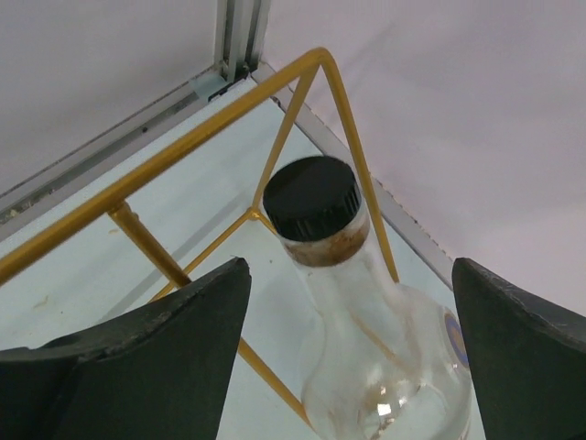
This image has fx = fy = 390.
Prompt: the bottle less than 3.1 cm from the end effector fingertips
(A) Yes
(B) No
Response: B

Prompt: How long is a straight line from the fingertips to the black cap?
(A) 8.1 cm
(B) 4.6 cm
Response: B

